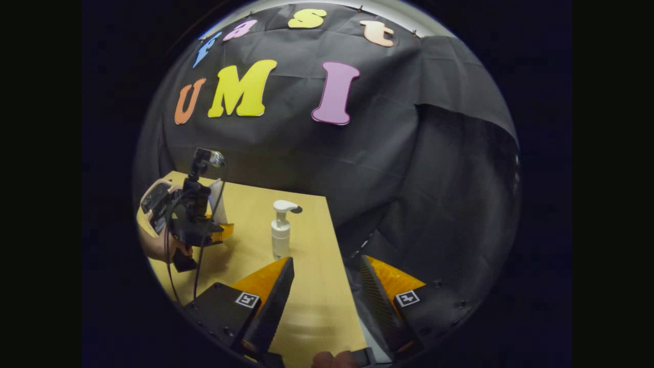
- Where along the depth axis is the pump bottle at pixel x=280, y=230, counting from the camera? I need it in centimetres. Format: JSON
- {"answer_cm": 36.0}
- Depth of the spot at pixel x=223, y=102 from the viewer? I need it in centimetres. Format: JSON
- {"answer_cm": 55.3}
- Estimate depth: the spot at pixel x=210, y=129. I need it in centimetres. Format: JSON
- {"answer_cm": 61.4}
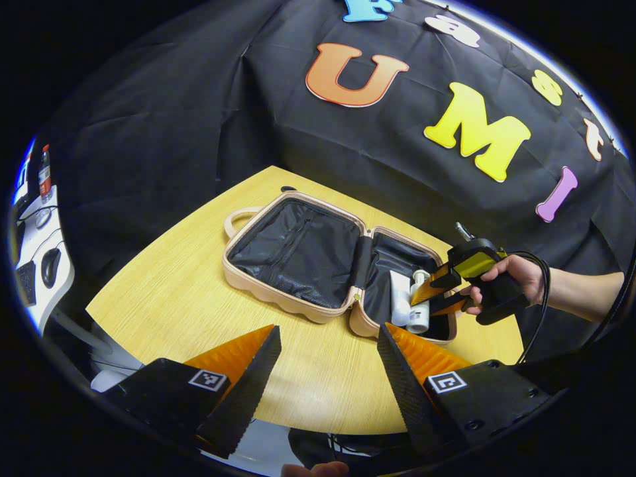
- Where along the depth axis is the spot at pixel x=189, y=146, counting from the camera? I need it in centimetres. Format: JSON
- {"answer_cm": 56.6}
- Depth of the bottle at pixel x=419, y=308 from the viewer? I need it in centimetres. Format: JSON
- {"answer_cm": 36.8}
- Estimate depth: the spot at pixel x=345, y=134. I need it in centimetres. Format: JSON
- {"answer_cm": 58.2}
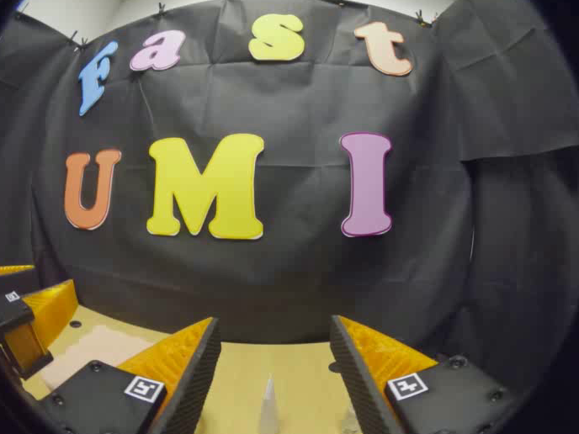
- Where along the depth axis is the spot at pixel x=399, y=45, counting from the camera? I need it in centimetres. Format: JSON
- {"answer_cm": 76.1}
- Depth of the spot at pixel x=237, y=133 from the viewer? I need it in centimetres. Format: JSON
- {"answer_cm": 74.8}
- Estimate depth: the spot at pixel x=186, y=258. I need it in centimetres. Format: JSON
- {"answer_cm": 75.4}
